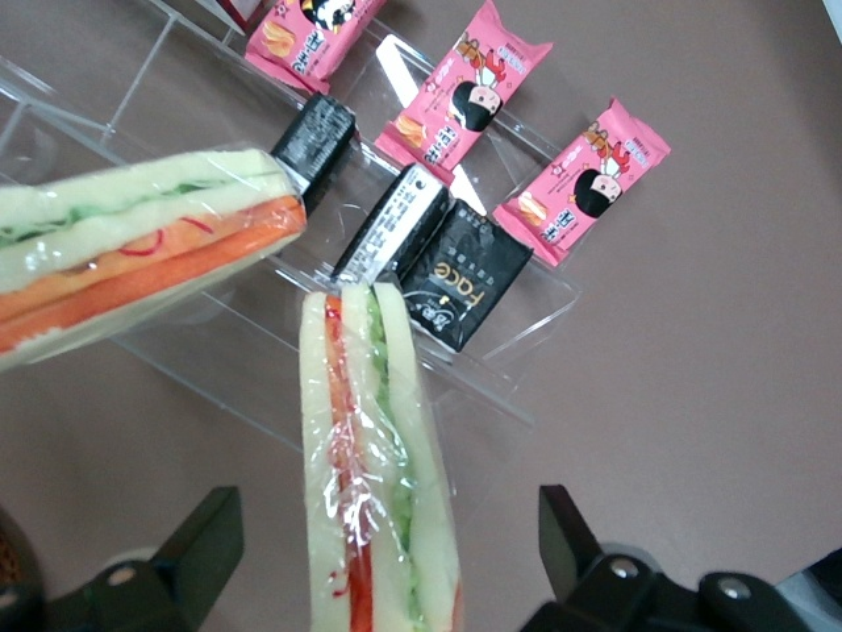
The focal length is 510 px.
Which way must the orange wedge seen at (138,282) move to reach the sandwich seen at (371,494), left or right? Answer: Right
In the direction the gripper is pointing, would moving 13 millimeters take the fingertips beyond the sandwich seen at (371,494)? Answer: No
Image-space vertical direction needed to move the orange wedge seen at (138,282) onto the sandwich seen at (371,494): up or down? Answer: Down
